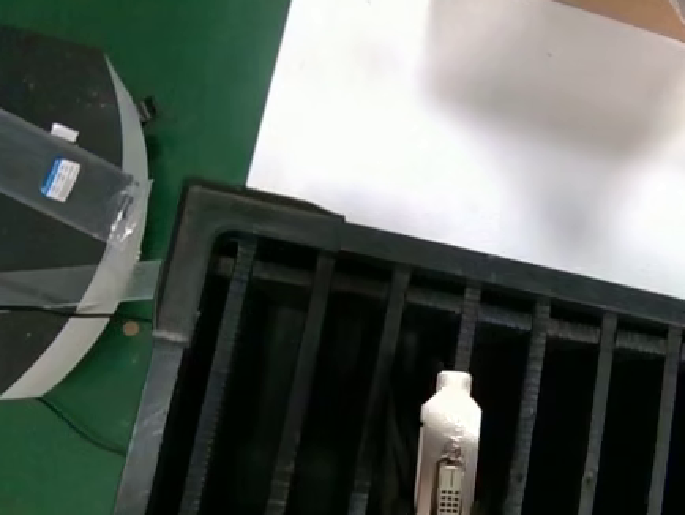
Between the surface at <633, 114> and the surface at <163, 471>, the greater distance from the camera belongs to the surface at <633, 114>.
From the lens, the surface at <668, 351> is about 12.8 inches away.
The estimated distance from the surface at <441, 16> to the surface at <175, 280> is 12.7 inches.
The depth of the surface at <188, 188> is 11.7 inches.
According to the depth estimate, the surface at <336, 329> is 16.0 inches from the camera.
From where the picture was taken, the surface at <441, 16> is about 19.4 inches away.
